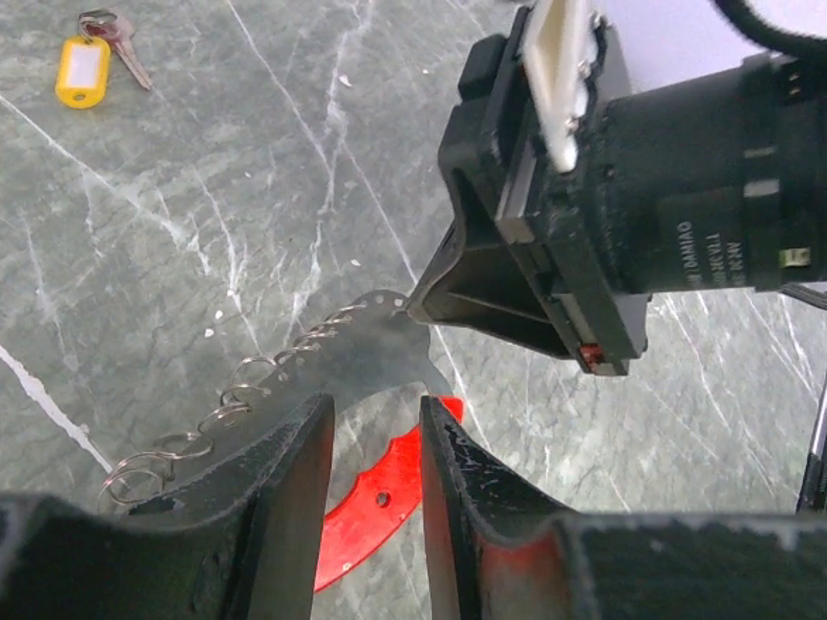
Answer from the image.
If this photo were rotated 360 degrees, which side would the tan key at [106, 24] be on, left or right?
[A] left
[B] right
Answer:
A
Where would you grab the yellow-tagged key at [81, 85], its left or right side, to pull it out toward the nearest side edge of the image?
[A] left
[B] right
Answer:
A
